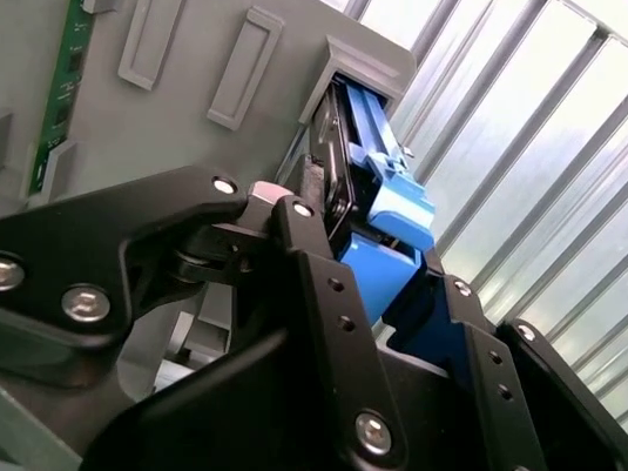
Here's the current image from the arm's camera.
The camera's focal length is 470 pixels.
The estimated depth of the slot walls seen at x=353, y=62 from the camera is nine inches.
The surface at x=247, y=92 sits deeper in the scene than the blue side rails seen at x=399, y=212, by five inches.
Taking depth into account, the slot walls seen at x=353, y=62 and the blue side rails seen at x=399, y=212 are five inches apart.
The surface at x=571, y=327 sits thirteen inches from the camera.
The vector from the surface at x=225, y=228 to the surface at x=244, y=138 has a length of six inches.
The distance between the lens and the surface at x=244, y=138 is ten inches.
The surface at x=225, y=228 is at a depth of four inches.
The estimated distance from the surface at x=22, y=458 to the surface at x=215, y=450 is one inch.
